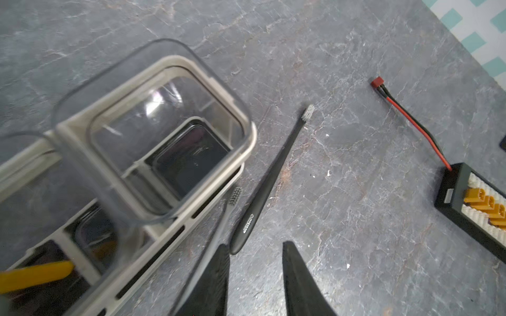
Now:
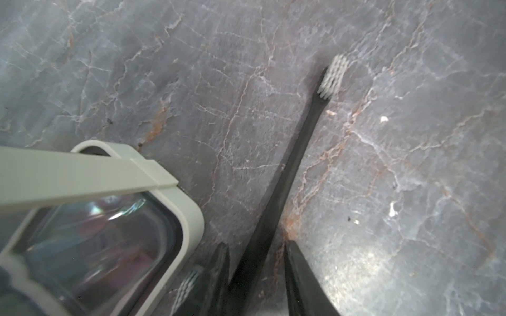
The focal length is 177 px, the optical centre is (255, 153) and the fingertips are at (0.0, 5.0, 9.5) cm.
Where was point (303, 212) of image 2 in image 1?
[291, 169]
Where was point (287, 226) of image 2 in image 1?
[283, 174]
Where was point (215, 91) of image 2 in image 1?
[254, 108]
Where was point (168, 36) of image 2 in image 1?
[232, 77]
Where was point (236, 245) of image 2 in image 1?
[258, 181]
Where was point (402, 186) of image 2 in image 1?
[332, 164]
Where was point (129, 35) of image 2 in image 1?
[212, 71]
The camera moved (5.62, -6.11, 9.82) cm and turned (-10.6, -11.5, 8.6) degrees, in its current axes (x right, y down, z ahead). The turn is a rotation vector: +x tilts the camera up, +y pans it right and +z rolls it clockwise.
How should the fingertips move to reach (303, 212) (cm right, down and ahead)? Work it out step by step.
Same point in image 1: (291, 169)
Lens distortion: small
Without the rotation = (291, 169) rotated by (10.6, 11.5, -8.6) degrees = (330, 127)
Disparity in y = 127 - 212 = -85 px
Pixels from centre = 127 - 153 = -26 px
Depth = (focal length * move down - pixels from centre * move ahead) / disparity = (177 * (-6.11) - (-26) * 9.82) / (-85) = (-1081.47 - (-255.32)) / (-85) = -826.15 / (-85) = 9.7 cm
Right of the camera ~ 2.7 cm
Down from the camera ~ 3.1 cm
From the fingertips = (right, down, depth) - fingertips = (2.7, 3.1, 9.7) - (0.0, 5.0, 9.5) = (2.7, -1.9, 0.2) cm
Between the fingers? maybe
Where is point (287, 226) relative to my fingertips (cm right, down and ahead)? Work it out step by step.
Same point in image 1: (283, 174)
Lens distortion: small
Without the rotation = (283, 174) rotated by (10.6, 11.5, -8.6) degrees = (321, 134)
Disparity in y = 134 - 226 = -92 px
Pixels from centre = 134 - 153 = -19 px
Depth = (focal length * move down - pixels from centre * move ahead) / disparity = (177 * (-6.11) - (-19) * 9.82) / (-92) = (-1081.47 - (-186.58)) / (-92) = -894.89 / (-92) = 9.7 cm
Right of the camera ~ 1.7 cm
Down from the camera ~ 3.8 cm
From the fingertips = (right, down, depth) - fingertips = (1.7, 3.8, 9.7) - (0.0, 5.0, 9.5) = (1.7, -1.2, 0.2) cm
Between the fingers? maybe
